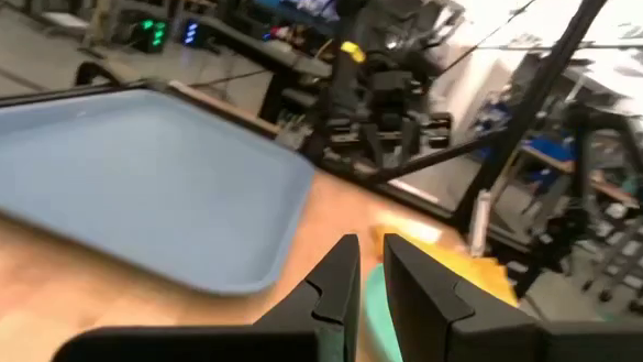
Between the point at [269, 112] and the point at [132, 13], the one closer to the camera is the point at [269, 112].
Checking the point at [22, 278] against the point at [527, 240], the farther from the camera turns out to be the point at [527, 240].
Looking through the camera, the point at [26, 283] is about 12 in away.
